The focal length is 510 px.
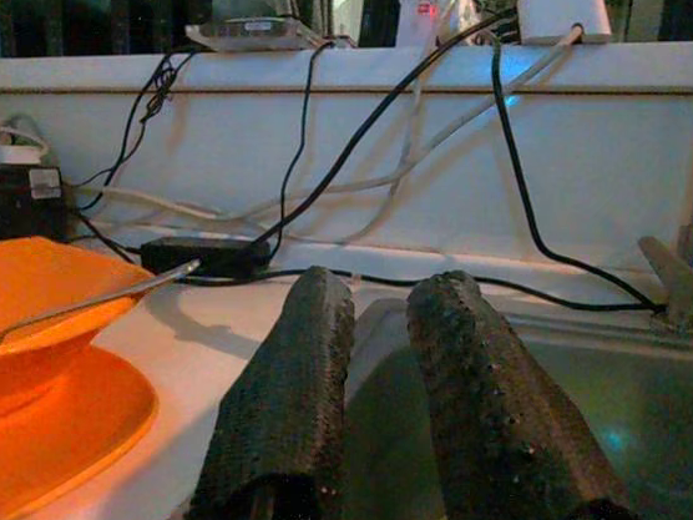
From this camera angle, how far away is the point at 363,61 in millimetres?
488

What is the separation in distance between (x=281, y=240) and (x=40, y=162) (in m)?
0.34

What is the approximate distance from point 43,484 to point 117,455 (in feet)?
0.10

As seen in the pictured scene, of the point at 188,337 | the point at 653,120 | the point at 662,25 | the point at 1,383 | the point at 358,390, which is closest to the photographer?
the point at 1,383

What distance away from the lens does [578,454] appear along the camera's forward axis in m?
0.06

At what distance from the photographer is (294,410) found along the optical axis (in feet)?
0.20

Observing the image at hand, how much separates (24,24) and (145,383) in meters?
0.66

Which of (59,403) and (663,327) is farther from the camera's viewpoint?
(663,327)

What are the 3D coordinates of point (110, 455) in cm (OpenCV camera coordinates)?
(-9.4, 7.7, 20.0)

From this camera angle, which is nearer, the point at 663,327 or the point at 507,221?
the point at 663,327

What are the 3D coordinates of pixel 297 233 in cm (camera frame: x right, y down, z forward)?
(-5.5, -2.9, 55.9)

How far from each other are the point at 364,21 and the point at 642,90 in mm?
290

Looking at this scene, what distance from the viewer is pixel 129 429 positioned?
0.23 metres

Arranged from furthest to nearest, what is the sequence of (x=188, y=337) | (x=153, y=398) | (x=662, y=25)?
(x=662, y=25)
(x=188, y=337)
(x=153, y=398)

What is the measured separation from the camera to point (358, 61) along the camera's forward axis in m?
0.49

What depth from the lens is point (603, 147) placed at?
451mm

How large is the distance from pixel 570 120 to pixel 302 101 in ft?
0.86

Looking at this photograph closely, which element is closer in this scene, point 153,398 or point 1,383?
point 1,383

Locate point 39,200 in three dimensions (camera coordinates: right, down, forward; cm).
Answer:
(-35.8, -7.0, 58.4)

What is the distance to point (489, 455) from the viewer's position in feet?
0.21

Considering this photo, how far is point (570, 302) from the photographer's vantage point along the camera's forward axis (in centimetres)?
46.4

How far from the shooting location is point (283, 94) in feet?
1.73

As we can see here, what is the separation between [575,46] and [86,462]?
18.08 inches
